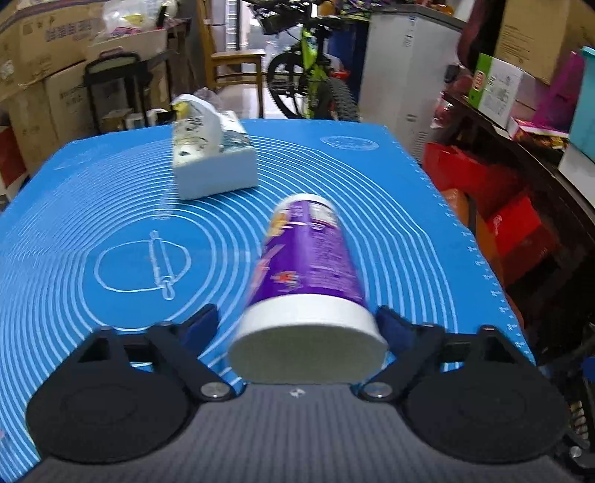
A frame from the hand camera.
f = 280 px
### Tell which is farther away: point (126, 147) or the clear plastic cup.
I can't tell, because I don't see any clear plastic cup.

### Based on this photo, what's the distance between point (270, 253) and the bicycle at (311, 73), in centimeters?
90.0 centimetres

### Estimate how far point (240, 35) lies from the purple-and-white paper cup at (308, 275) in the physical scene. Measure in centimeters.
Approximately 294.7 centimetres.

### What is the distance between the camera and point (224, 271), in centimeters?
22.0 centimetres or so.

